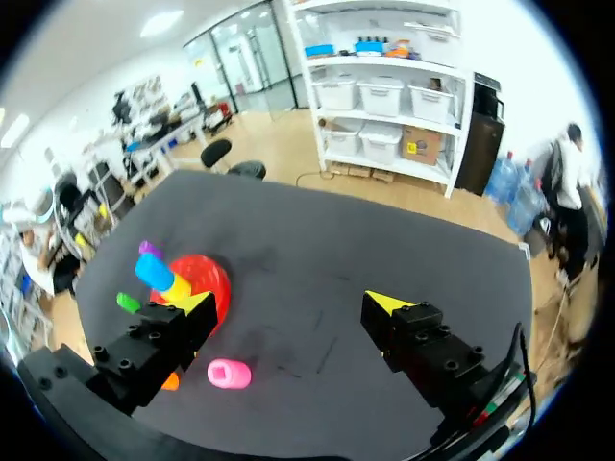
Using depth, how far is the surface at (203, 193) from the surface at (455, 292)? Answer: approx. 62.2 cm
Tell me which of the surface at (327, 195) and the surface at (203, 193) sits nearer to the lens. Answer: the surface at (327, 195)
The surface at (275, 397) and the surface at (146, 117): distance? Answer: approx. 432.7 cm
